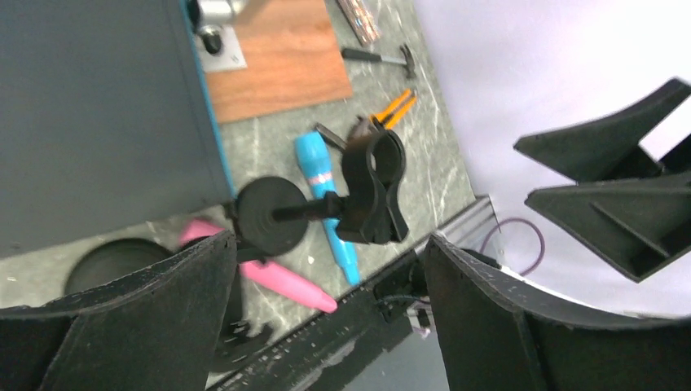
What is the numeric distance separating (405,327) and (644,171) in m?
0.440

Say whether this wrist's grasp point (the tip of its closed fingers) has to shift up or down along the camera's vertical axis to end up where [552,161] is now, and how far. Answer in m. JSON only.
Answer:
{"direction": "up", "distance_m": 0.048}

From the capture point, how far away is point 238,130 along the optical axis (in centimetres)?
46.9

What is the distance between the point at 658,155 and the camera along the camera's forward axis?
54.2cm

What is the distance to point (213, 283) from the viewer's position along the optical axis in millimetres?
123

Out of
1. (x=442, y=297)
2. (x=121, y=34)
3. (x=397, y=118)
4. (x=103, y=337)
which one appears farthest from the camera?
(x=397, y=118)

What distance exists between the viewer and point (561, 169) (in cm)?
30.1

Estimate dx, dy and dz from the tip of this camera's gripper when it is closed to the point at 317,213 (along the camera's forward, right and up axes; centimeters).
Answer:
(21.7, -2.2, 0.2)

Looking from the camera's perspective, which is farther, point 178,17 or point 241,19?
point 241,19

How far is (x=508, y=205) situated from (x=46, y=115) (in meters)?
0.778

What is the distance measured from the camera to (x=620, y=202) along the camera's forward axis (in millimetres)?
208

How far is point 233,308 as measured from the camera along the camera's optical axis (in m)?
0.318

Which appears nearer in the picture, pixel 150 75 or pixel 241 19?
pixel 150 75

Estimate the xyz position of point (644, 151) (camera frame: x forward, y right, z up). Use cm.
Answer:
(26.6, 22.9, 3.6)

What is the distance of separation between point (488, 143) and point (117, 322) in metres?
0.773

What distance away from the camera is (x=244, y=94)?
1.526ft

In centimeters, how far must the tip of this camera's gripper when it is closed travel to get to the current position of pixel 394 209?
15.9

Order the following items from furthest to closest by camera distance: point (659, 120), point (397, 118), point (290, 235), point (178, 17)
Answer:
point (397, 118) > point (290, 235) > point (178, 17) > point (659, 120)

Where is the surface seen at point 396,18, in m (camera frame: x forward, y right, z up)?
(0.675, 0.100, 0.346)

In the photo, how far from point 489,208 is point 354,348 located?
45.3cm

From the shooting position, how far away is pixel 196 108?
380mm

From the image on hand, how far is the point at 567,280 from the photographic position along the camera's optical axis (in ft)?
2.386

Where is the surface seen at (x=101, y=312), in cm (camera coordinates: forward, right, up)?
(6.7, -4.7, -2.2)

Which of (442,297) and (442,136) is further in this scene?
(442,136)

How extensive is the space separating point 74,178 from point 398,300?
475 mm

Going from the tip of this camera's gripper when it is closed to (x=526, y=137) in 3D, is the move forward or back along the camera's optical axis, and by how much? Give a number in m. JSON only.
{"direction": "forward", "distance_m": 0.150}

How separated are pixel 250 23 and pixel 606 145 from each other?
44.1 centimetres
